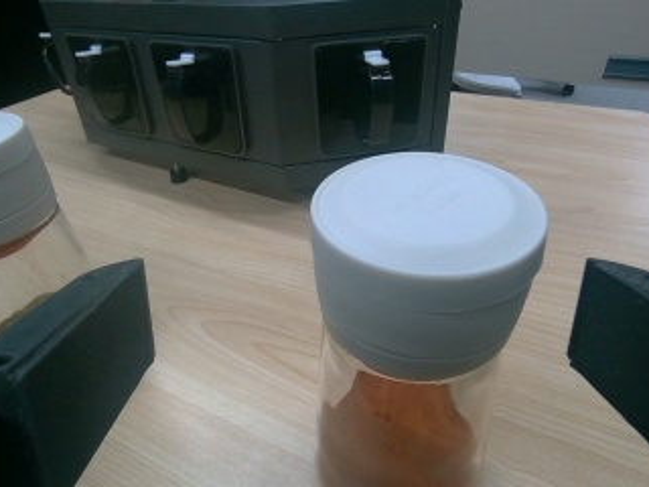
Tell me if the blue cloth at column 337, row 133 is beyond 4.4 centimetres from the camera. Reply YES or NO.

This image doesn't seem to have a blue cloth in it.

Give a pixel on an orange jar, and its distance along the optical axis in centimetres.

column 424, row 313, 10.2 centimetres

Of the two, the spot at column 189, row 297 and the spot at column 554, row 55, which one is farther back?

Farther: the spot at column 554, row 55

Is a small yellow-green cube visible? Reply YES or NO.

NO

